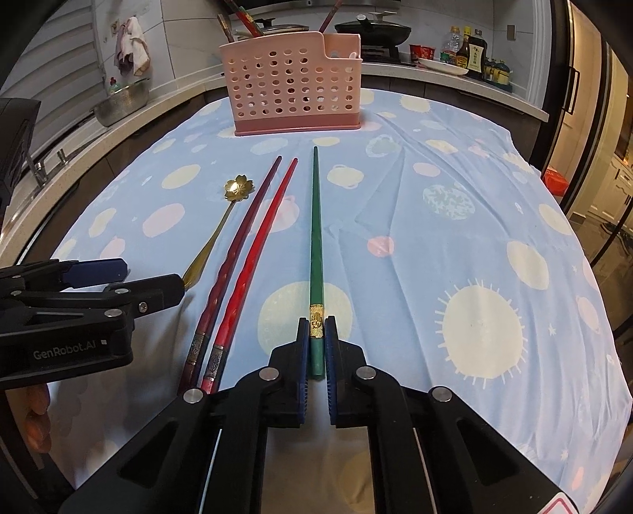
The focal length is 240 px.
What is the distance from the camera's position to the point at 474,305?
128 mm

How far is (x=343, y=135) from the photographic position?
282 mm

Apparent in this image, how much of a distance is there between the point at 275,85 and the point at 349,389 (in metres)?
0.33

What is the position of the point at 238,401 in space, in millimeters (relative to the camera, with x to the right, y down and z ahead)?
(-23, 39, 61)

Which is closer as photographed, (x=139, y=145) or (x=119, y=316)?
(x=119, y=316)

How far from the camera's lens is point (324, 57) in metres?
0.22

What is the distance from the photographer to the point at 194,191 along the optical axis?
21.9cm

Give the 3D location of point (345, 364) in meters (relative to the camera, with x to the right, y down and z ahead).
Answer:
(0.010, 0.035, 0.082)

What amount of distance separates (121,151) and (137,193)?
410 millimetres

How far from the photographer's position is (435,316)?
0.415 feet

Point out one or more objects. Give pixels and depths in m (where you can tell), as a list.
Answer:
- green chopstick (315, 237): 0.166 m
- pink perforated holder (292, 82): 0.248 m
- metal colander (122, 103)
- dark red chopstick (241, 237): 0.171 m

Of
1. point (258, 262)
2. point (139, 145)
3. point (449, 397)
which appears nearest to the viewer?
point (449, 397)

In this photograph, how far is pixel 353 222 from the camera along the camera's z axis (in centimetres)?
17.7

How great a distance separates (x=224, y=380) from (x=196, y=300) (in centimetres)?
5.6

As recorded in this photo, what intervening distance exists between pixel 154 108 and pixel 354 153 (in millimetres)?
669

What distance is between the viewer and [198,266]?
15.7cm

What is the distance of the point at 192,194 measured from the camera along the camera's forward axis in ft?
0.71

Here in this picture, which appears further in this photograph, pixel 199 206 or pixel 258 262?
pixel 199 206
